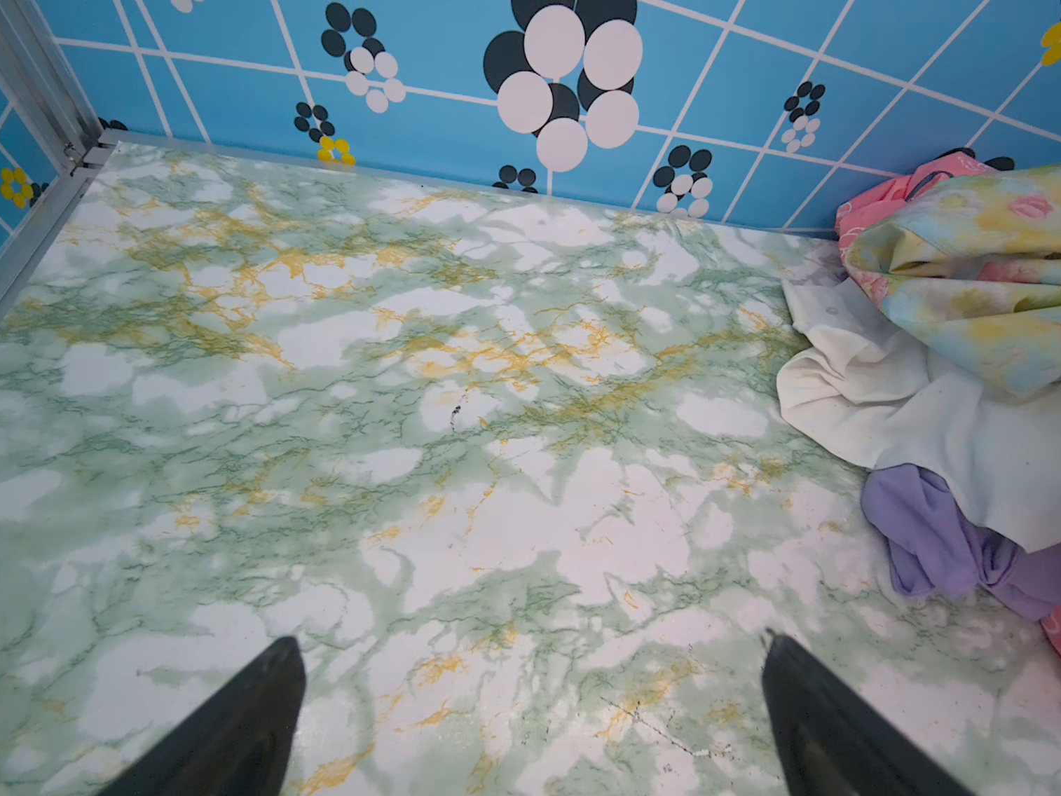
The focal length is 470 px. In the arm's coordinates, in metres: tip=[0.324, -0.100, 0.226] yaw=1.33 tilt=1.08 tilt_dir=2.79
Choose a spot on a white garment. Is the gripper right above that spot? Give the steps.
White garment: pixel (1045, 468)
Where the gripper would land: (447, 711)
Gap right in the picture ≈ 0.399 m
Gap up in the picture ≈ 0.128 m
Picture right, in the arm's axes = (cos(yaw), sin(yaw)) = (cos(1.33), sin(1.33)) = (0.238, 0.971)
Picture up, in the arm's axes = (-sin(yaw), cos(yaw)) = (-0.971, 0.238)
Move = gap right × picture right + gap up × picture up = 0.399 × (0.238, 0.971) + 0.128 × (-0.971, 0.238) = (-0.029, 0.418) m
Goal = tip + move = (0.324, -0.100) + (-0.029, 0.418) = (0.295, 0.318) m
Length of the move = √((-0.029)² + 0.418²) = 0.419 m
Lined up (within 0.02 m)? 0.419 ≥ 0.02, so no
